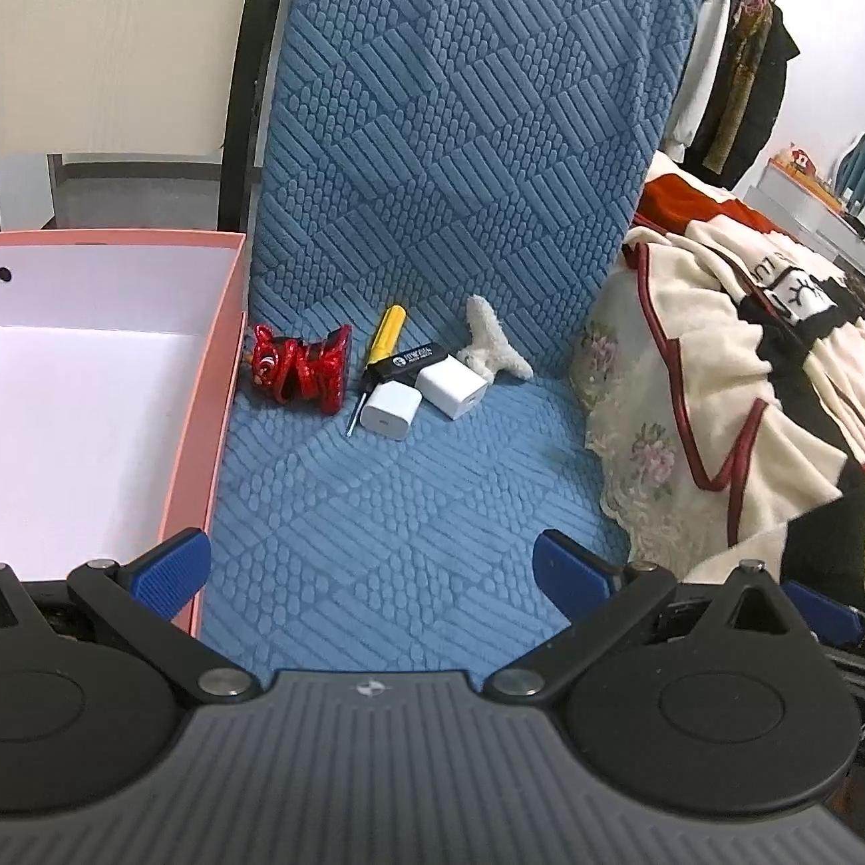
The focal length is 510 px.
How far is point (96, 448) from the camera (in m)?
0.383
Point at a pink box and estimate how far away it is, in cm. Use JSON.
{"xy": [35, 416], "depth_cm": 38.6}
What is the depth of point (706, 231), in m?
0.443
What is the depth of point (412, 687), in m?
0.061
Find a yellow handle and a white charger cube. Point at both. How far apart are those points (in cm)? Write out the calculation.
Yellow handle: at (382, 346), depth ≈ 49.1 cm
White charger cube: at (449, 382), depth ≈ 47.4 cm
Difference across the image ≈ 7.2 cm
Depth difference = 49.1 − 47.4 = 1.7 cm
Total distance = √(difference across the image² + depth difference²) = √(7.2² + 1.7²) = 7.4 cm
